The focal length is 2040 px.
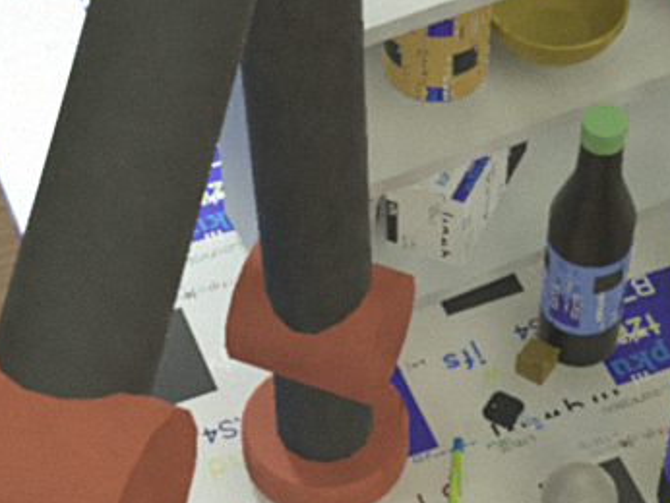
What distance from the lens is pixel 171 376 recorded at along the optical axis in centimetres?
148.1

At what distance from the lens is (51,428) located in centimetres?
79.7

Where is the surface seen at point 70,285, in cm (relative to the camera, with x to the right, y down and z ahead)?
(-10.5, 1.4, 81.6)

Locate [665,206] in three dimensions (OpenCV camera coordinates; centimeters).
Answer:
(25.4, -3.5, 156.6)

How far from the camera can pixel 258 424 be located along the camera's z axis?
1.410 m

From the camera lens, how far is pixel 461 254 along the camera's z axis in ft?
4.947

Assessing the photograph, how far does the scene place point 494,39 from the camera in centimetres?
146.6

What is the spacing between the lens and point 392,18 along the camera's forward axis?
4.173 ft

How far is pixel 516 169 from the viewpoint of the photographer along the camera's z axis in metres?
1.580

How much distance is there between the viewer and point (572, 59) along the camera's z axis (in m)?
1.412

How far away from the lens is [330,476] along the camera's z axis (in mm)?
1382
